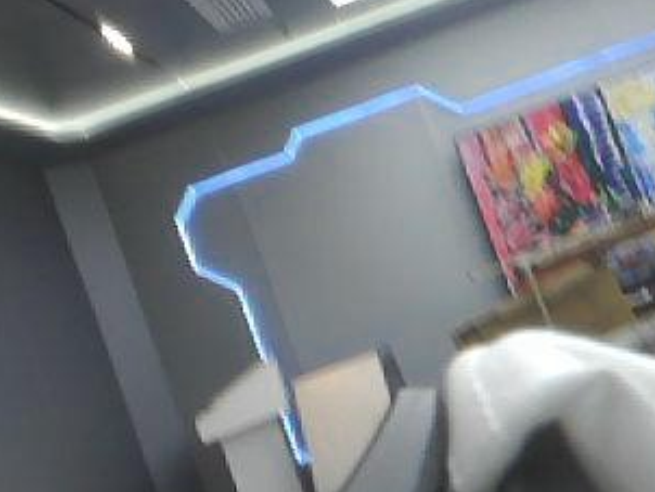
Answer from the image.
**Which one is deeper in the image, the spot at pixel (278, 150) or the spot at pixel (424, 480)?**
spot at pixel (278, 150)

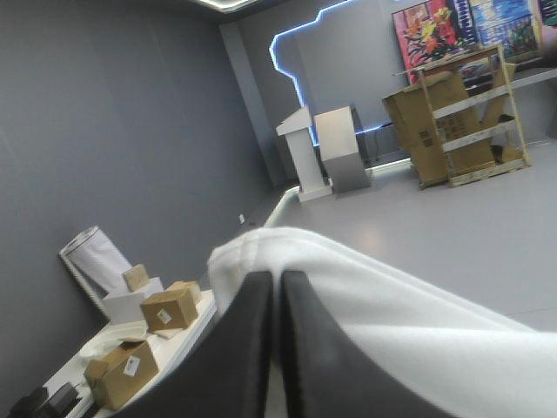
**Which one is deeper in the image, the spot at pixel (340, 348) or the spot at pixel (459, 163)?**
spot at pixel (459, 163)

